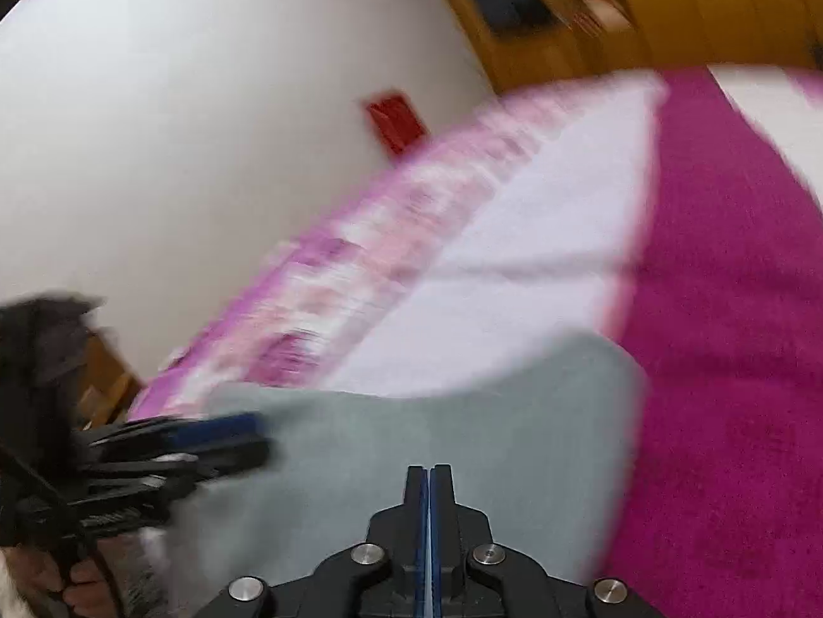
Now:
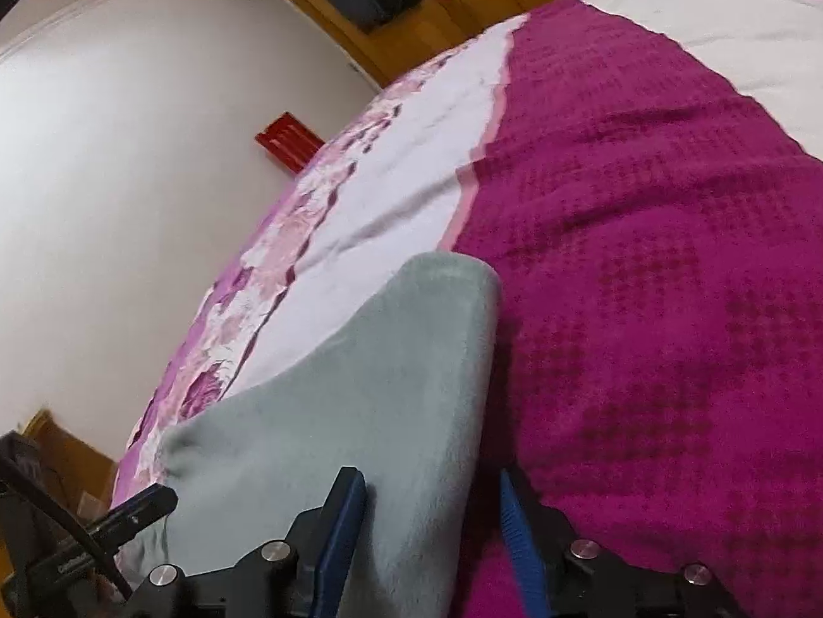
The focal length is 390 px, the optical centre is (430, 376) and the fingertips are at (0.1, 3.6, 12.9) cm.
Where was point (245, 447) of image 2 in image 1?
[363, 451]
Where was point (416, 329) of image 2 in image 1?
[573, 409]
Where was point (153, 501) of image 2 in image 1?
[246, 454]
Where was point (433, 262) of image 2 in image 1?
[596, 346]
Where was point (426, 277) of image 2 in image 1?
[588, 359]
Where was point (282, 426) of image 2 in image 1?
[416, 447]
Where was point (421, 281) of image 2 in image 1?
[583, 361]
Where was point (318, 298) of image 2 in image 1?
[449, 319]
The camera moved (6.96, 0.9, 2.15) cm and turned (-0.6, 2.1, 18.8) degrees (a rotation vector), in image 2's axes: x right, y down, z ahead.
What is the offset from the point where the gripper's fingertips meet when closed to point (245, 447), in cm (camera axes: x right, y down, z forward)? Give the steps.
In image 1: (363, 451)
Lens distortion: too large to triangulate
Depth ≈ 19.2 cm
Right of the camera ≈ -10.0 cm
Down from the camera ≈ 3.8 cm
Offset = (right, down, depth) − fingertips = (-10.0, 3.8, 19.2) − (0.1, 3.6, 12.9) = (-10.1, 0.2, 6.3) cm
Between the fingers? no
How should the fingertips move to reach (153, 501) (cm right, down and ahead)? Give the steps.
In image 1: (246, 454)
Lens distortion: too large to triangulate
Depth ≈ 21.1 cm
Right of the camera ≈ -19.3 cm
Down from the camera ≈ 8.7 cm
Offset = (right, down, depth) − fingertips = (-19.3, 8.7, 21.1) − (0.1, 3.6, 12.9) = (-19.4, 5.1, 8.2) cm
Between the fingers? no
